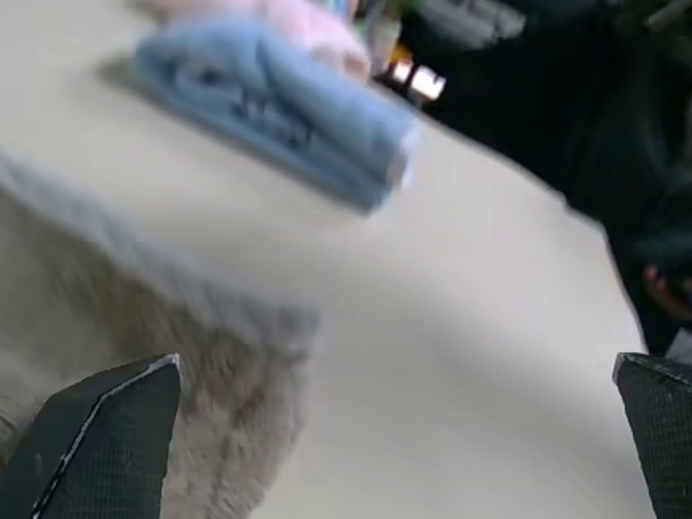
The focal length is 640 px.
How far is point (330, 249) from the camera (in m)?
0.324
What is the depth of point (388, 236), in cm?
37.2
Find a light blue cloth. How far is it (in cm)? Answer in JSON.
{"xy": [279, 96], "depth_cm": 34.9}
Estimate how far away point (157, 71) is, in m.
0.343
